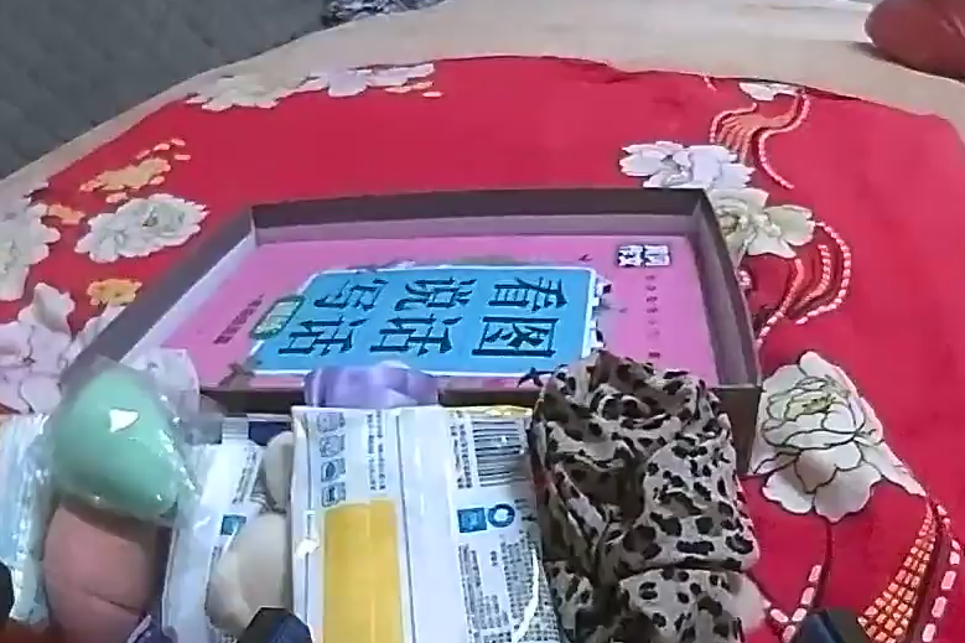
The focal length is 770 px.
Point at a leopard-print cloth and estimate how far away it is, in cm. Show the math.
Position in the image: (646, 535)
Endpoints: (548, 578), (752, 532)
Apparent span = sqrt((752 - 548)^2 + (578 - 532)^2) = 209 px
Real span: about 5.6 cm
Depth = focal length * real span / apparent span = 770 * 5.6 / 209 = 20.6 cm
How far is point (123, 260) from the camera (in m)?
0.452
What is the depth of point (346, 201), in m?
0.472
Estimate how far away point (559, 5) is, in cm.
127.7
